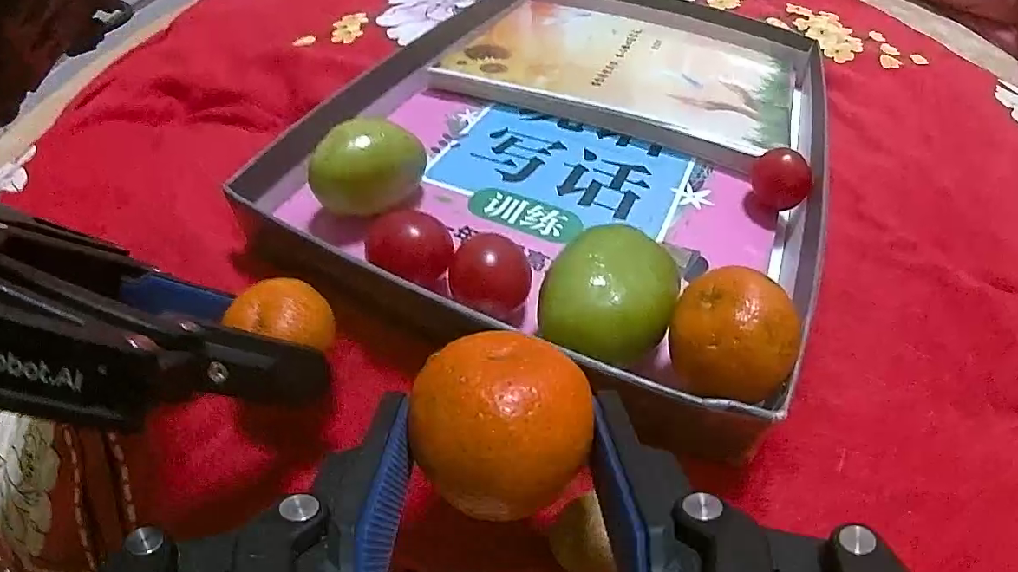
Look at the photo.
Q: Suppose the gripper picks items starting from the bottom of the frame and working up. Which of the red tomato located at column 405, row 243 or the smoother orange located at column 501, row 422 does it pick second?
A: the red tomato
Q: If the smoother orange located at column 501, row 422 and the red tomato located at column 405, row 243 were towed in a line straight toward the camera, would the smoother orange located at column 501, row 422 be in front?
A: yes
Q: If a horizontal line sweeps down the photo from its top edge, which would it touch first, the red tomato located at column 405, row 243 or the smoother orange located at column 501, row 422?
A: the red tomato
